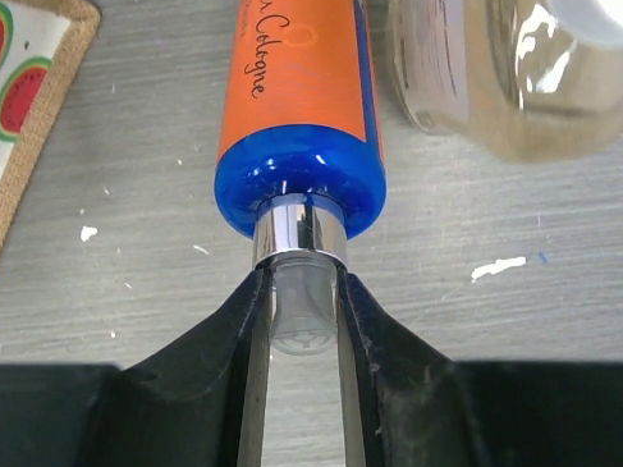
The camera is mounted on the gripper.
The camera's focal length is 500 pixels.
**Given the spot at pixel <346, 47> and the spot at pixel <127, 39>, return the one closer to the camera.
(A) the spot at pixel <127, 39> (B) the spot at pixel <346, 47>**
(B)

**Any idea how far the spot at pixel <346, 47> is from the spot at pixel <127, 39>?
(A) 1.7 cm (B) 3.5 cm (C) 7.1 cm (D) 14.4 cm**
(D)

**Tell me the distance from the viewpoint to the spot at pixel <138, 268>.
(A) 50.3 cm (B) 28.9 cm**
(B)

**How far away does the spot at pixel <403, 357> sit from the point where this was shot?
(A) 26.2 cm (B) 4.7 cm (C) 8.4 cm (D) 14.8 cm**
(C)

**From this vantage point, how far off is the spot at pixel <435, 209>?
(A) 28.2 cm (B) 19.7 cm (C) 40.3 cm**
(A)

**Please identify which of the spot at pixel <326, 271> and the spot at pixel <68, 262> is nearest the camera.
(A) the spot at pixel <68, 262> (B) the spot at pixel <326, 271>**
(B)

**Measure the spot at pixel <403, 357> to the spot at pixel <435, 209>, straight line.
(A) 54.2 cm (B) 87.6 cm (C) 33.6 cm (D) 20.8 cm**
(D)

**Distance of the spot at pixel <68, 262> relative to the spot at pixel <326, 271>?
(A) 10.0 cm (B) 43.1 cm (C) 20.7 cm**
(C)

